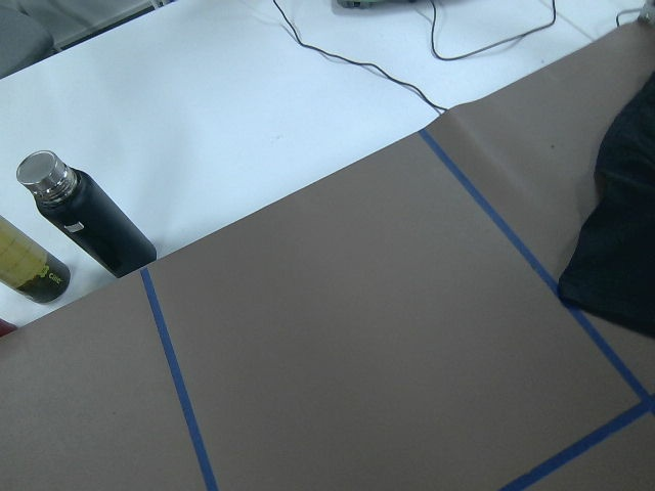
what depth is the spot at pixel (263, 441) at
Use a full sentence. The distance from the camera to the spot at pixel (263, 441) is 17.4 in.
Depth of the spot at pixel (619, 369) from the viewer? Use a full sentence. The spot at pixel (619, 369) sits 16.8 in from the camera.
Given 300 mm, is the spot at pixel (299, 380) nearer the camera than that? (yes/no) No
